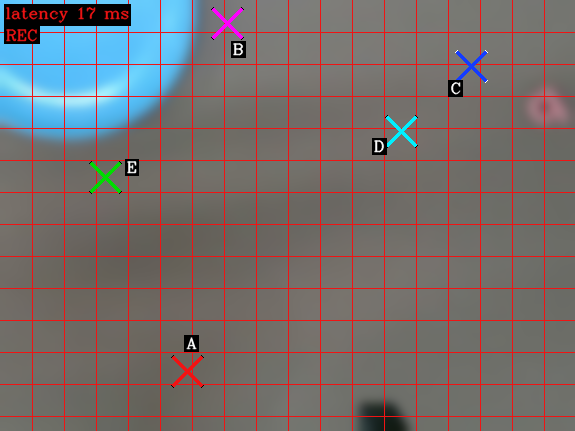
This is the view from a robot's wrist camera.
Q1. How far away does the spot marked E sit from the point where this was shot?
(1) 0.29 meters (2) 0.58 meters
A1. 2

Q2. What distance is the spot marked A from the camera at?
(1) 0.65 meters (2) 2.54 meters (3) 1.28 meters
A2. 1

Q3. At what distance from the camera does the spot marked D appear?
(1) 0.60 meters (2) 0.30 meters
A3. 1

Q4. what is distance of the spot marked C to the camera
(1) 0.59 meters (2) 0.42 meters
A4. 1

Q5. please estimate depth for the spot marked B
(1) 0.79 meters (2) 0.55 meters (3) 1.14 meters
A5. 2

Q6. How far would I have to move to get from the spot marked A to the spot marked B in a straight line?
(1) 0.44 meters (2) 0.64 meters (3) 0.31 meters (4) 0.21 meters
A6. 3

